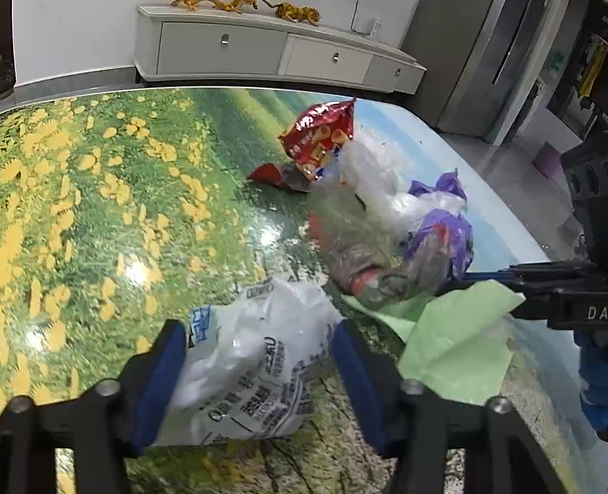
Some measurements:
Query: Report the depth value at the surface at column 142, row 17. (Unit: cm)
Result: 91.6 cm.
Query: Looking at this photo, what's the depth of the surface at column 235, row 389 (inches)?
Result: The camera is 3.8 in from the surface at column 235, row 389.
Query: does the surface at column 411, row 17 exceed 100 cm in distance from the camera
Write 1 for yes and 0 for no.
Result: 1
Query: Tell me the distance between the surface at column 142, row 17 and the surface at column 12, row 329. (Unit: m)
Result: ~1.361 m
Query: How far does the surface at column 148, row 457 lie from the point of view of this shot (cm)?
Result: Estimated at 9.4 cm.
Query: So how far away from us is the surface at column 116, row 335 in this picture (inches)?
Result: Roughly 4.8 in.
